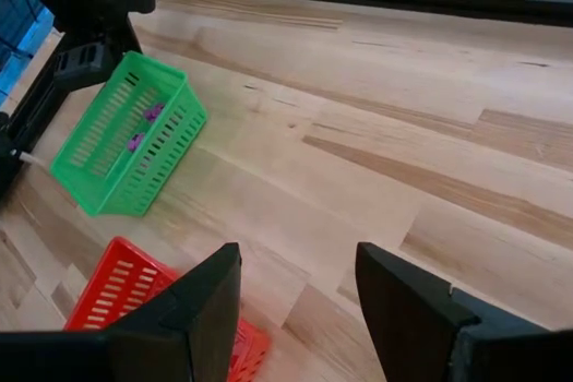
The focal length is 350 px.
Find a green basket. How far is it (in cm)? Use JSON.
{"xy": [99, 159], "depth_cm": 39.0}
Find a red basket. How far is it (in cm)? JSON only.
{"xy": [130, 278], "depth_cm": 29.9}
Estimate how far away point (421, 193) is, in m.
0.24
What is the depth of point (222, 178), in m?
0.33
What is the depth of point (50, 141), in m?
0.50
